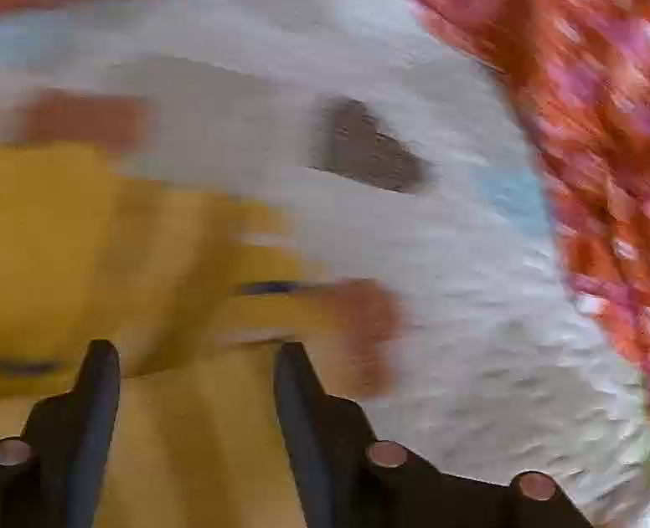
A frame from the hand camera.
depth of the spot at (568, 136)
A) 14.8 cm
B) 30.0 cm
B) 30.0 cm
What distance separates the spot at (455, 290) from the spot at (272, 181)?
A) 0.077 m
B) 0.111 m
B) 0.111 m
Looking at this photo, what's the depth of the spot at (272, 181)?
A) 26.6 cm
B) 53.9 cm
A) 26.6 cm
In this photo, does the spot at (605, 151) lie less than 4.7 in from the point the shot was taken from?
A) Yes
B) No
B) No
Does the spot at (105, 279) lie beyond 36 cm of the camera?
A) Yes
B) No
B) No
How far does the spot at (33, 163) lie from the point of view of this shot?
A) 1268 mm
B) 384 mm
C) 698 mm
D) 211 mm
D) 211 mm
